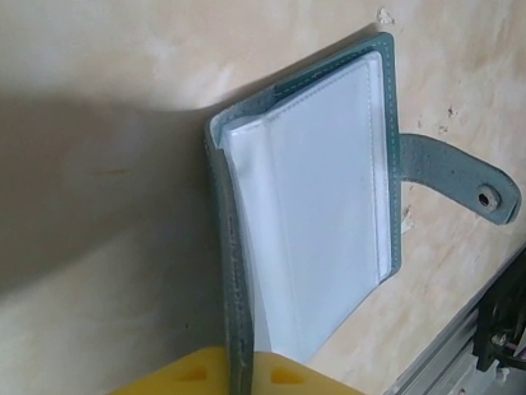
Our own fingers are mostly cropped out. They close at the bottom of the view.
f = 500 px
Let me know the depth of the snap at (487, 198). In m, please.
0.16
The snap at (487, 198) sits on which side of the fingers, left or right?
right
